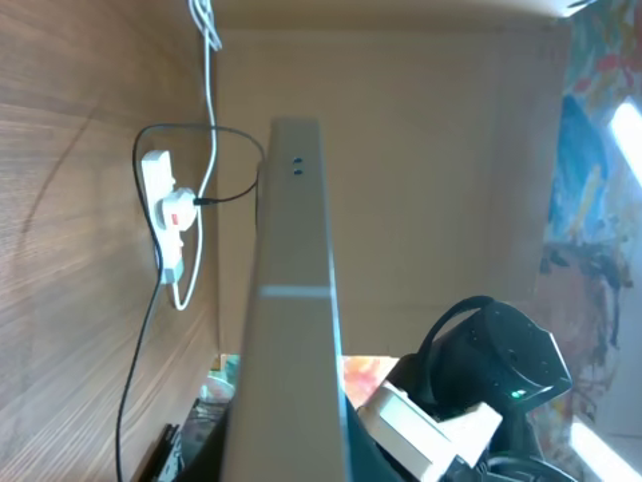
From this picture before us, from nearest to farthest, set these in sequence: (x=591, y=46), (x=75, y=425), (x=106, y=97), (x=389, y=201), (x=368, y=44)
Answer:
(x=75, y=425), (x=106, y=97), (x=368, y=44), (x=389, y=201), (x=591, y=46)

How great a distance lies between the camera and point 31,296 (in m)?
0.346

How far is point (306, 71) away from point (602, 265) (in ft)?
8.255

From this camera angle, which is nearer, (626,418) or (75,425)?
(75,425)

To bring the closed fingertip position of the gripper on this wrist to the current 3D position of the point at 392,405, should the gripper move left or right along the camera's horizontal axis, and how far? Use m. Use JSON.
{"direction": "right", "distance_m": 0.038}

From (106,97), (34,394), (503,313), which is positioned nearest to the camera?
(503,313)

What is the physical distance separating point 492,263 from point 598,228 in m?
2.013

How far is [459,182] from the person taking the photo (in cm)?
102.8

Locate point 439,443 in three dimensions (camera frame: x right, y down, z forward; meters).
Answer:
(0.051, 0.087, 0.189)

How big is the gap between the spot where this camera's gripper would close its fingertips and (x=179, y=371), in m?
0.750

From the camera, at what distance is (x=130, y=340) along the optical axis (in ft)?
1.808

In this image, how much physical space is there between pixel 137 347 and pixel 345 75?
0.708 m

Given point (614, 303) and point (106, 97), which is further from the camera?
point (614, 303)

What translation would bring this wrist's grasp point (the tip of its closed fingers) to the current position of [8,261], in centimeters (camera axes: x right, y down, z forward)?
(-23.4, -1.8, 22.3)

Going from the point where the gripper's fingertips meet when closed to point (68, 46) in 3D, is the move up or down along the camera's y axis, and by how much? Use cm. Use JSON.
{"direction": "up", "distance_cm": 21.4}

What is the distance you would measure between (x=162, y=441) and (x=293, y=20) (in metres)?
0.830

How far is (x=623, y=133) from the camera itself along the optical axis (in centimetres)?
229.4

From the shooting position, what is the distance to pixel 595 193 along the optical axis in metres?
2.629

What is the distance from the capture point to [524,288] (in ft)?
3.592

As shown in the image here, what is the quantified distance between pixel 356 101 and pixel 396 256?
1.232 feet

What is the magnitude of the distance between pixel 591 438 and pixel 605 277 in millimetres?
994

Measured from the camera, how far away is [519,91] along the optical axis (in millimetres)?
984

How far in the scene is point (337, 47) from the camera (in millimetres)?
946

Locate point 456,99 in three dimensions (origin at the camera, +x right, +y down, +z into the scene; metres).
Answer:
(0.300, -0.314, 0.983)

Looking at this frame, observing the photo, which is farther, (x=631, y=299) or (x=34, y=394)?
(x=631, y=299)

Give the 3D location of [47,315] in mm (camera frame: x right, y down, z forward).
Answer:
(-243, 66, 368)

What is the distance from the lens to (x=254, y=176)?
1.001m
